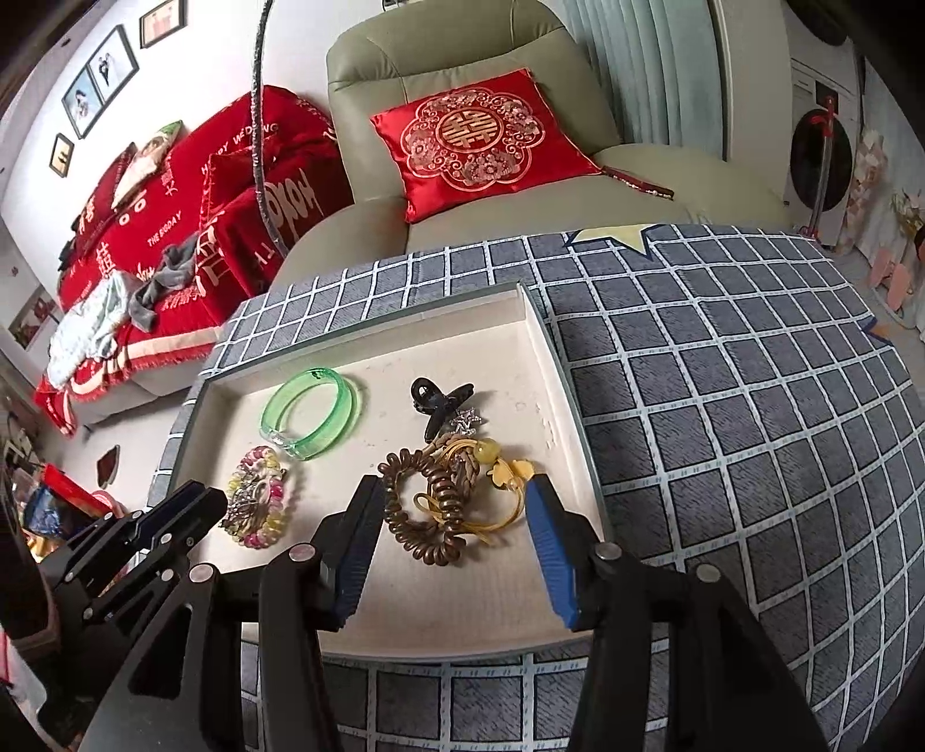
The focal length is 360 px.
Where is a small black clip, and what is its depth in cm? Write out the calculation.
Location: (428, 398)
Edges: (413, 381), (452, 416)
Size in the image = √((452 − 413)² + (416 − 381)²) = 52 px
Actual size ≈ 3.0 cm
Depth = focal length × actual size ÷ size in the image = 360 × 3.0 ÷ 52 = 20.8 cm
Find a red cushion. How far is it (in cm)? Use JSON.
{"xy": [489, 136], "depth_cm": 59.3}
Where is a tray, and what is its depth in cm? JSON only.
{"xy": [486, 604], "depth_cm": 14.9}
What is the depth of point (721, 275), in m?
0.231
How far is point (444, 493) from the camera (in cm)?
16.9
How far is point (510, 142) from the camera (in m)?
0.589
